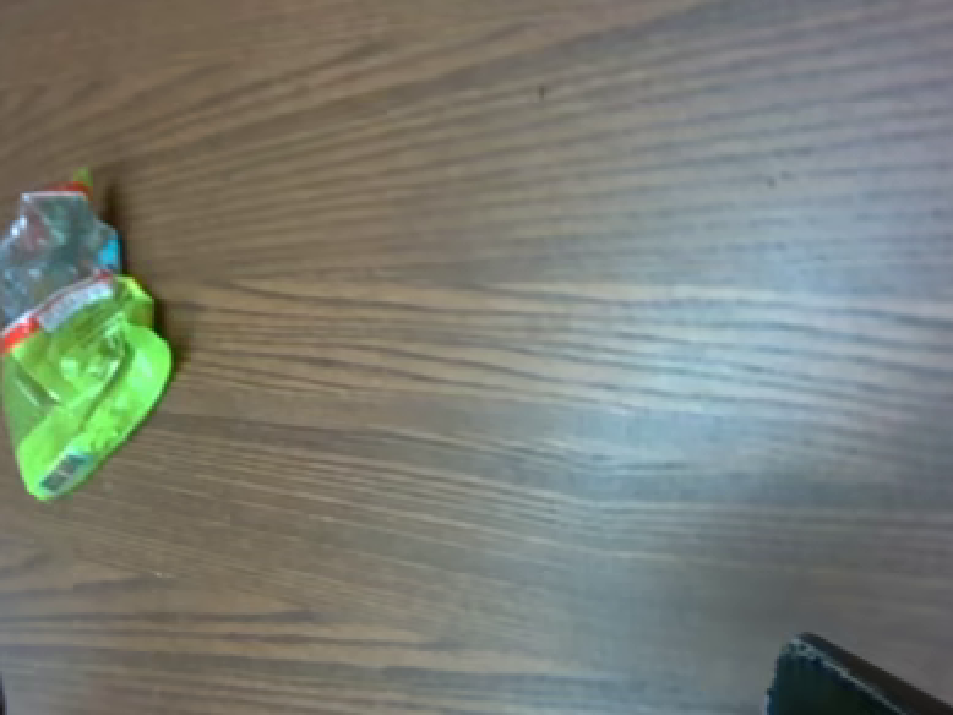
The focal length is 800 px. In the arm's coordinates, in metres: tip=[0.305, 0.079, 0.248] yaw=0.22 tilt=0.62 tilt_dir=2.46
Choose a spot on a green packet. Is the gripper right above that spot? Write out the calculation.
Green packet: pixel (84, 351)
Spot straight below the gripper: (635, 494)
Offset right in the image: about -0.268 m
Offset up in the image: about 0.065 m
Image right, in the arm's axes = (cos(yaw), sin(yaw)) = (cos(0.22), sin(0.22)) = (0.976, 0.218)
Image up, in the arm's axes = (-sin(yaw), cos(yaw)) = (-0.218, 0.976)
Move = offset right * image right + offset up * image up = -0.268 * (0.976, 0.218) + 0.065 * (-0.218, 0.976) = (-0.276, 0.005) m
Goal = tip + move = (0.305, 0.079) + (-0.276, 0.005) = (0.029, 0.084) m
Length of the move = sqrt((-0.276)^2 + 0.005^2) = 0.276 m
Lined up (within 0.02 m)? 0.276 >= 0.02, so no
